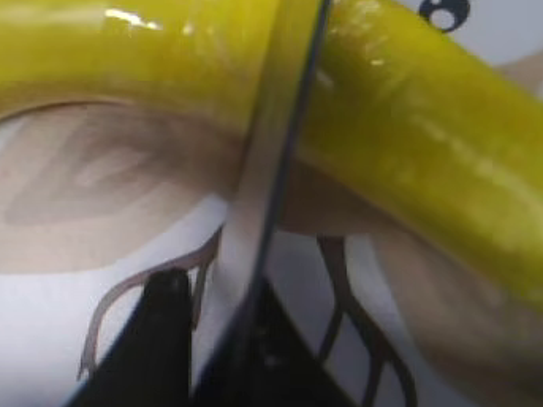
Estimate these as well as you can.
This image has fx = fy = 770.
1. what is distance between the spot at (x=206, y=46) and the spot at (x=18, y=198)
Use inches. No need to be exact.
Around 2 inches.
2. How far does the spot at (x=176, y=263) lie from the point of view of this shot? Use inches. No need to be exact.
Around 6 inches.
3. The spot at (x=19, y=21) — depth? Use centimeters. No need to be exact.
Around 13 centimeters.
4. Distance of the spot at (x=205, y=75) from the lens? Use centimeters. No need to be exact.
Around 13 centimeters.
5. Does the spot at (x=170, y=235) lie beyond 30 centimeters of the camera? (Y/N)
N.
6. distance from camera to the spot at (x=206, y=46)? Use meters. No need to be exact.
Around 0.13 meters.
